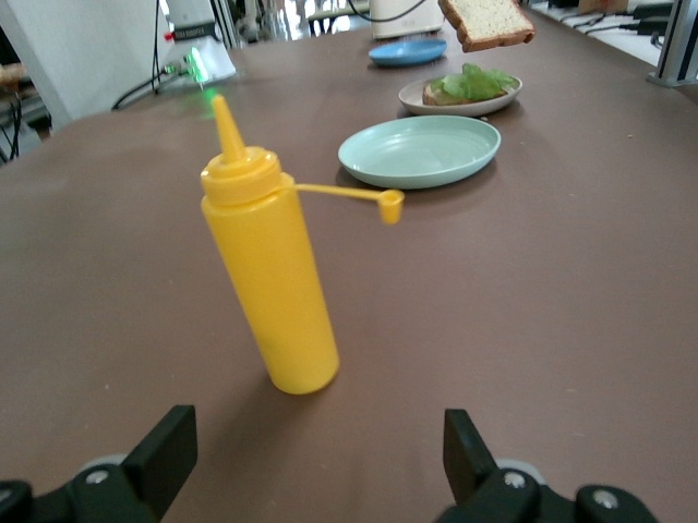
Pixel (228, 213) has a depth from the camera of 19 centimetres.
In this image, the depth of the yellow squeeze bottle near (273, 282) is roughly 22 centimetres.
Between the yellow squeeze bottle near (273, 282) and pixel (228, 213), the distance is 4 centimetres.
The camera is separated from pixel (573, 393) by 24 centimetres.
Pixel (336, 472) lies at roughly 23 centimetres from the camera.
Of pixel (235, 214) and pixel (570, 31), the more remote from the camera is pixel (570, 31).
